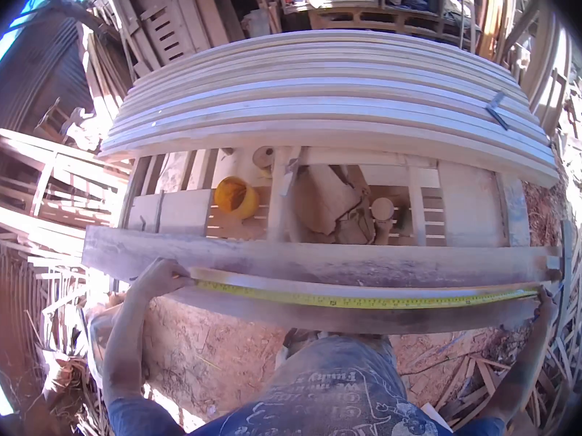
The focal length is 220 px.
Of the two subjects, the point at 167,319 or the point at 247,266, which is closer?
the point at 247,266

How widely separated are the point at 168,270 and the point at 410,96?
0.732 metres

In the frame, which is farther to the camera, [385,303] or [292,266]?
[292,266]

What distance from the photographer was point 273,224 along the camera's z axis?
2.207ft

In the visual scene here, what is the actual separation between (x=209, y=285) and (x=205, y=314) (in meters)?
1.233

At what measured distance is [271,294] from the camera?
1.410 ft

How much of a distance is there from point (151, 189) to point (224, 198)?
35.4 centimetres

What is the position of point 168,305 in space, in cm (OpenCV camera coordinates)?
(-98.8, 70.5, 150.8)

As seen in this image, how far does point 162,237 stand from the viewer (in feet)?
2.240

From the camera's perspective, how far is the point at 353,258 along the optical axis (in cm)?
53.6

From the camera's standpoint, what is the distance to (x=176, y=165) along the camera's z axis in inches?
74.99

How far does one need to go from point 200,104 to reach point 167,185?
1.414 meters

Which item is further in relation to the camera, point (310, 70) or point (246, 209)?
point (246, 209)

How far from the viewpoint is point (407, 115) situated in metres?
0.541

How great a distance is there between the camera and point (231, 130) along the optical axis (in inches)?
24.87

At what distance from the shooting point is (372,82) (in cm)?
49.9

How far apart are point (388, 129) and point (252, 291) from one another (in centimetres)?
57.4

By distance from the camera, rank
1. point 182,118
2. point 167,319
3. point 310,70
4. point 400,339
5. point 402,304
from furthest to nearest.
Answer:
point 167,319 → point 400,339 → point 182,118 → point 310,70 → point 402,304

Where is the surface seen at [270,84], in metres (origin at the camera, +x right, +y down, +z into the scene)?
(-0.062, -0.415, 0.600)

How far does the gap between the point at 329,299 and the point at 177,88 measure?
3.149 feet

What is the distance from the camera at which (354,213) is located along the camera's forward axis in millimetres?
913

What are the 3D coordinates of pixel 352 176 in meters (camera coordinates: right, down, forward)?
(0.260, -0.179, 0.919)

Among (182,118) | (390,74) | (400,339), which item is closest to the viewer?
(390,74)
